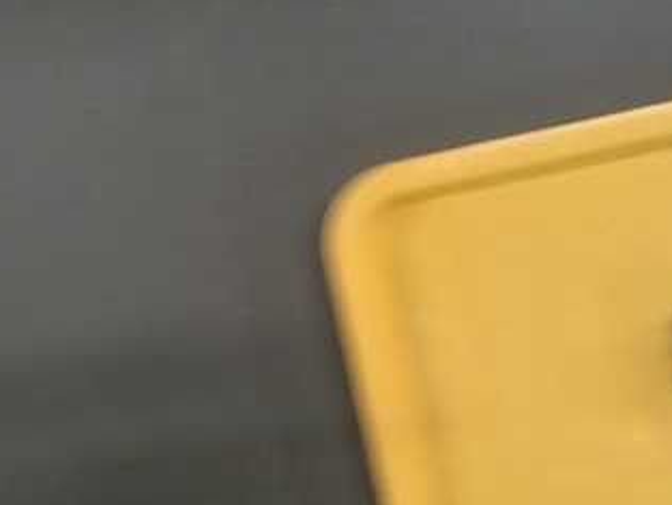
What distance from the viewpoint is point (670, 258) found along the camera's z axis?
0.412m

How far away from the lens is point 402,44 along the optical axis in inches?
15.74

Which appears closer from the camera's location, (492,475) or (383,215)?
(383,215)

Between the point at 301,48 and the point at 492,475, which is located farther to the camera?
the point at 492,475

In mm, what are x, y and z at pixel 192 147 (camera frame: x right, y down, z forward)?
(-71, -51, 411)

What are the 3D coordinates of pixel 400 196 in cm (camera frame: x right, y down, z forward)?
(2.9, -2.5, 38.8)

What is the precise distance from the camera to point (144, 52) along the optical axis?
1.326ft

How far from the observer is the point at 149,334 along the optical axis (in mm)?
428

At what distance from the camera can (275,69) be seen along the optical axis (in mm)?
404

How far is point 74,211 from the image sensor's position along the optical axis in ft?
1.373

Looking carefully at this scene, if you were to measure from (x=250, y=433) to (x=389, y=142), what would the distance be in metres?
0.167

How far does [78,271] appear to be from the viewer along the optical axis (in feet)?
1.390

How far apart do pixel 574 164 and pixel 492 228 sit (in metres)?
0.048

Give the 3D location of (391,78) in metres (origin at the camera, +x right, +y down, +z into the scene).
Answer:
(0.026, -0.082, 0.402)

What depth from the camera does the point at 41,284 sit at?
0.425 meters

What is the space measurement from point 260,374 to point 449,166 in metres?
0.145

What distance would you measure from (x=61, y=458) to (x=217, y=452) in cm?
8.7

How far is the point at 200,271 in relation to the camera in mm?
421

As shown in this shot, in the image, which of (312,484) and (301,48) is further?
(312,484)

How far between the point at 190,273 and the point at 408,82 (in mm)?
143

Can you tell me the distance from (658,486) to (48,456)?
32.6 cm
